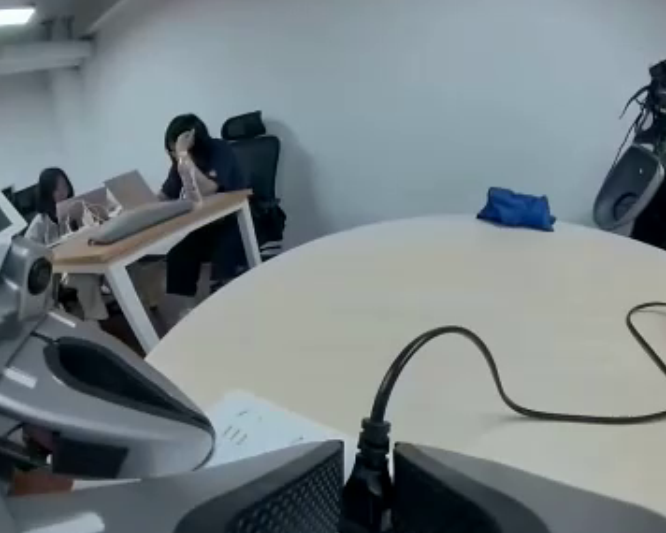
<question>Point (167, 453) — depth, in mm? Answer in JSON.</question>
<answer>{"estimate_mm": 97}</answer>
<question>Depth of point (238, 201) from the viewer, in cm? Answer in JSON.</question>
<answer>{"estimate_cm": 121.8}</answer>
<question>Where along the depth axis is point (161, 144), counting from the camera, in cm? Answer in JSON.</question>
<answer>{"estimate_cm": 205.6}</answer>
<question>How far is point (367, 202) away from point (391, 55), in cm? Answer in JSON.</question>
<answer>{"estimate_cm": 84.6}</answer>
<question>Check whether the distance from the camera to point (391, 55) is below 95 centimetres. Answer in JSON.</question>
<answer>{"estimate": false}</answer>
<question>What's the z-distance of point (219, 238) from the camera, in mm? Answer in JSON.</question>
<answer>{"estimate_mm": 1302}</answer>
